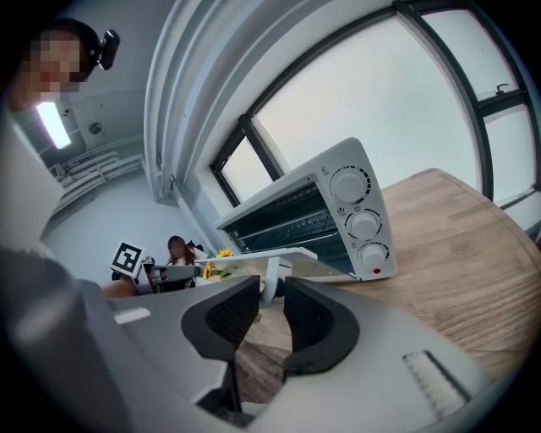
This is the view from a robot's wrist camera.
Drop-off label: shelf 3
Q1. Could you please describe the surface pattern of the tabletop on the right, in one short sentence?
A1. The tabletop has a light brown wood-grain pattern.

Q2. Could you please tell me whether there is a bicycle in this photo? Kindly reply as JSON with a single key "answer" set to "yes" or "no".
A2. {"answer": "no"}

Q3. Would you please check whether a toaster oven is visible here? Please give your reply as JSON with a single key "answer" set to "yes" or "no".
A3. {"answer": "yes"}

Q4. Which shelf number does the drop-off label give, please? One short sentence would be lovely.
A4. The drop-off label gives shelf 3.

Q5. How far is it from the surface at x=289, y=285 over to the spot at x=270, y=275, in inches?
A5. 0.8

